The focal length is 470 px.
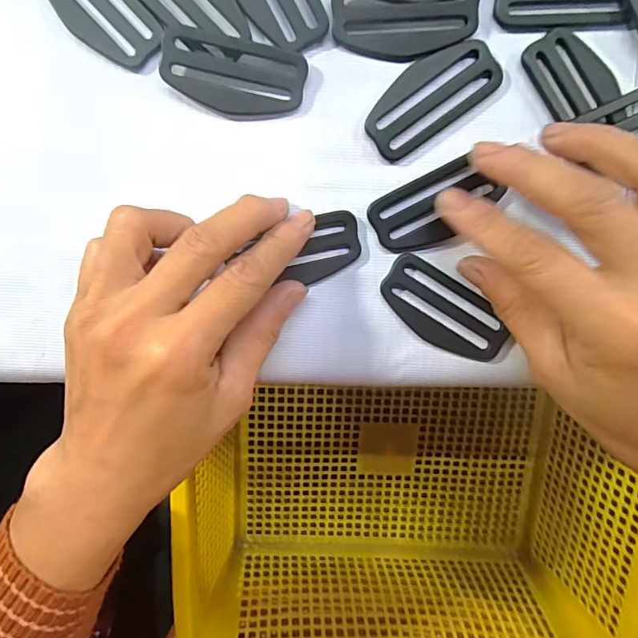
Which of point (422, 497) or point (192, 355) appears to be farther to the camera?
point (422, 497)

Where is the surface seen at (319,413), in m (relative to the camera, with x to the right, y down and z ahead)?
(-0.001, 0.075, 0.380)

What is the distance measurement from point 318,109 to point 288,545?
0.356 m

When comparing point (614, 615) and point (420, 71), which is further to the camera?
point (614, 615)

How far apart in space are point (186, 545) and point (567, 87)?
0.311m

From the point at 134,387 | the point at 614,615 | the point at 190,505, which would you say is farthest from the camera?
the point at 614,615

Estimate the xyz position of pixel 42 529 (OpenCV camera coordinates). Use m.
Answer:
(-0.111, 0.084, 0.183)

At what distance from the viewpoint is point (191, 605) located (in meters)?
0.301

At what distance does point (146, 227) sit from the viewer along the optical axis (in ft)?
0.547

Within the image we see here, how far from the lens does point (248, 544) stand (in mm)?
410

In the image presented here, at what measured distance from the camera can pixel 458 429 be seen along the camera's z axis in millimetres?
394

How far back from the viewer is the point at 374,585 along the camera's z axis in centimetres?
37.7

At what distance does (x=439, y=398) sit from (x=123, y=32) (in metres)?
0.322

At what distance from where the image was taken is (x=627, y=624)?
33.6 centimetres

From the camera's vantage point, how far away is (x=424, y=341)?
214 millimetres

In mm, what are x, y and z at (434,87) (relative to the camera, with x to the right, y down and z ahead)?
(48, -97, 199)

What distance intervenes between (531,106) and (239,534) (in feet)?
1.221

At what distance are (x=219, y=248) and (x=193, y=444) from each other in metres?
0.075

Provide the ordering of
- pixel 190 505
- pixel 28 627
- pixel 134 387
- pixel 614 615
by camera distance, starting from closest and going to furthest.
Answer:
pixel 134 387 → pixel 28 627 → pixel 190 505 → pixel 614 615

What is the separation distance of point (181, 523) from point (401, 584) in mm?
195

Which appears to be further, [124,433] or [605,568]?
[605,568]

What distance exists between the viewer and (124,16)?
0.187 metres

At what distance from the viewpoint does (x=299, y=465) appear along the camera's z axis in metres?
0.394
